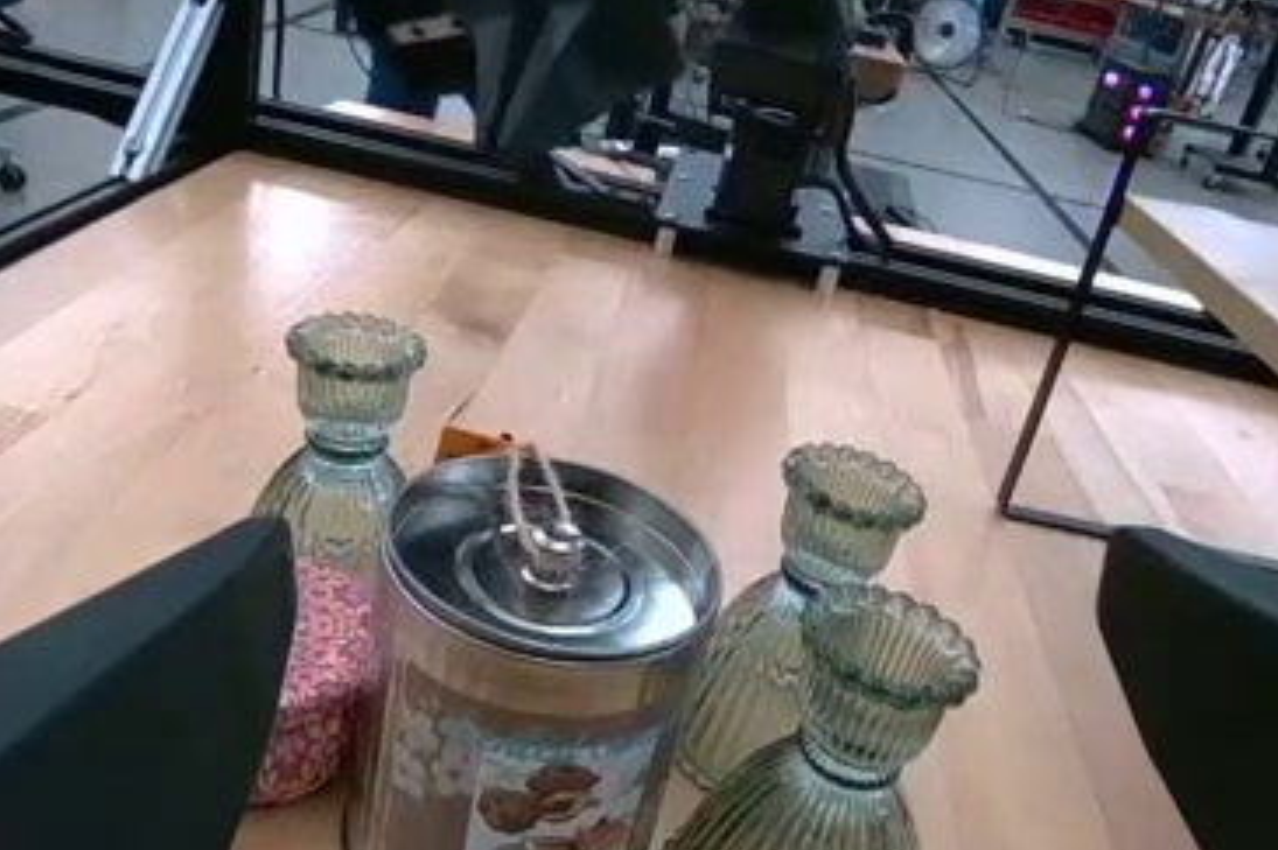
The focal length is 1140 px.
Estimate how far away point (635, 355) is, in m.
0.577
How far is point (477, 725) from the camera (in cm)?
22.0
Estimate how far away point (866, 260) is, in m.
0.736
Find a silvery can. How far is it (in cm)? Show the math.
Position in the image: (551, 575)
Opposite edges: (372, 673), (669, 756)
Size in the image = √((669 - 372)² + (756 - 673)²) = 308 px
True size ≈ 6.4 cm
Depth = focal length × true size / size in the image = 1140 × 6.4 / 308 = 23.7 cm
